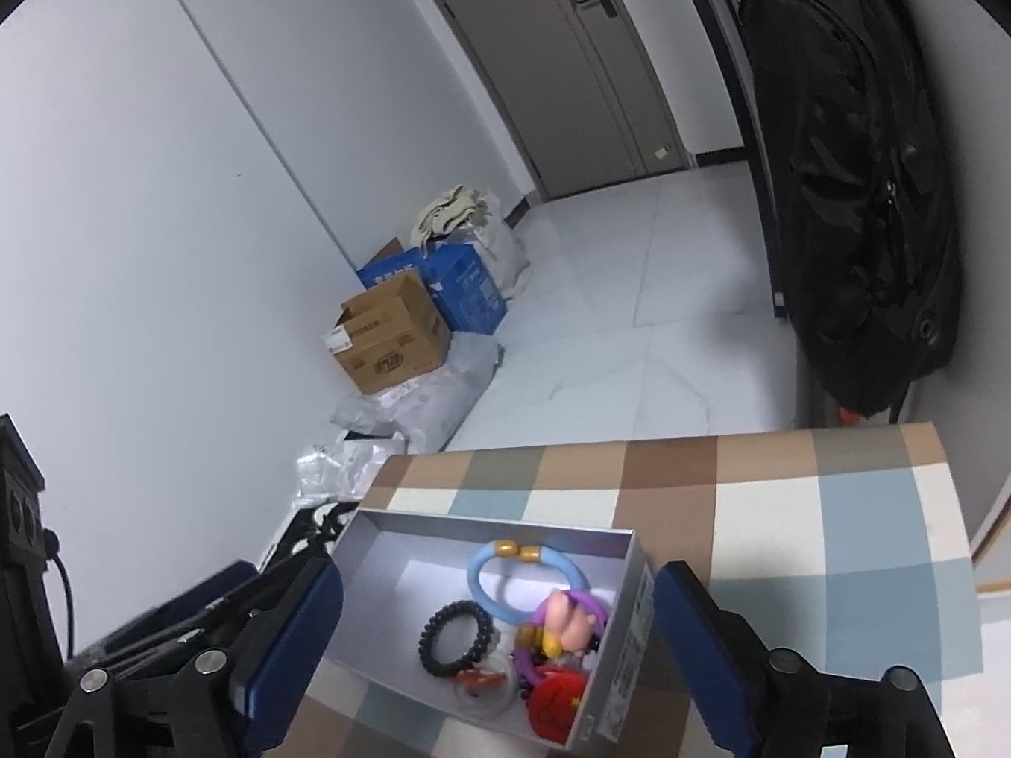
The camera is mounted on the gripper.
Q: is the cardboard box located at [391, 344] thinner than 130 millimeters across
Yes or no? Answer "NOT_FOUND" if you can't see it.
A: No.
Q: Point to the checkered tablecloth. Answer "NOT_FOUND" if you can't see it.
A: [824, 519]
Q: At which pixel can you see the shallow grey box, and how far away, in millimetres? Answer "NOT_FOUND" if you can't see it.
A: [626, 639], 179 millimeters
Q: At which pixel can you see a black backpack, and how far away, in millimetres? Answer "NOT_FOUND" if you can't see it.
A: [854, 184], 221 millimeters
